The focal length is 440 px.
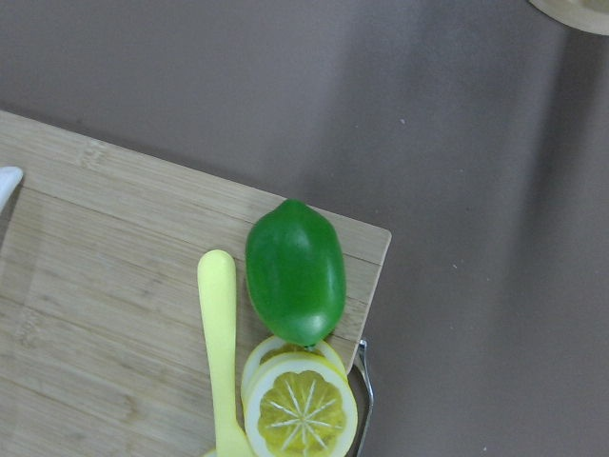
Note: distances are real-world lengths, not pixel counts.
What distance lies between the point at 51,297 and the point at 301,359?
0.15 metres

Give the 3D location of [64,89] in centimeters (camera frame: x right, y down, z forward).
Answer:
(-16.1, -9.2, 29.3)

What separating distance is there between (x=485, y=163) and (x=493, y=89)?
0.150 ft

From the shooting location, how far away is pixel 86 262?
262 mm

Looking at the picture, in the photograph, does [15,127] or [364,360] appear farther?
[15,127]

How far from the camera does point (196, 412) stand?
24.7 centimetres

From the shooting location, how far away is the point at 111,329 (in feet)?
0.84

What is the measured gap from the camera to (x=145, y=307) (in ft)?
0.84

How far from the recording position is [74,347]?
258mm

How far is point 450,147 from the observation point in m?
0.26

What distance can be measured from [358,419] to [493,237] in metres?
0.13

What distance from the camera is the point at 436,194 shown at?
0.858 ft

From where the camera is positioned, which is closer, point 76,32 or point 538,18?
point 538,18

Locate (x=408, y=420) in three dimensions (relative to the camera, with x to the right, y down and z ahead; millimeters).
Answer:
(59, 111, 251)

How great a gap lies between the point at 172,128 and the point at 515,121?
21.1 cm

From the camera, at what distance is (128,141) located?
0.28 m

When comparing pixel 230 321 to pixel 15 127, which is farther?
pixel 15 127

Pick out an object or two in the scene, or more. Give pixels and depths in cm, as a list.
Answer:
- yellow knife (220, 353): 24.0 cm
- lemon slices (300, 409): 22.6 cm
